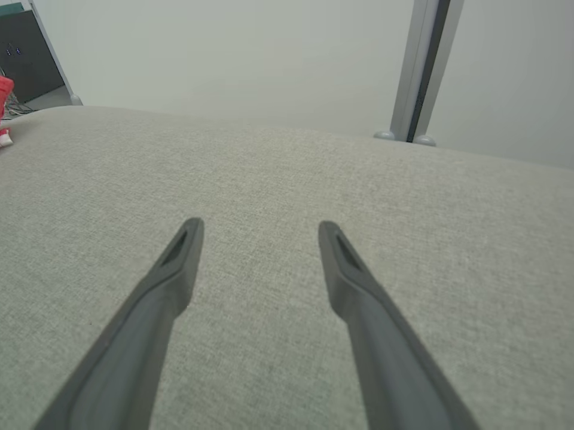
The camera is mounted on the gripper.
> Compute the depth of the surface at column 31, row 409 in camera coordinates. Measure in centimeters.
About 11.5 cm from the camera.
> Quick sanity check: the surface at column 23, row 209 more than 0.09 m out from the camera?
yes
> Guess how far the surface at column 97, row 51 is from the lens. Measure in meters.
It's about 0.745 m away.
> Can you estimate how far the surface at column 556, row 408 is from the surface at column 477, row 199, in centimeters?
Straight line: 13.6 cm.
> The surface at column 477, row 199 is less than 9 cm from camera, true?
no
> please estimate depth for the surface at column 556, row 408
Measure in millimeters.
Roughly 114 mm from the viewpoint.
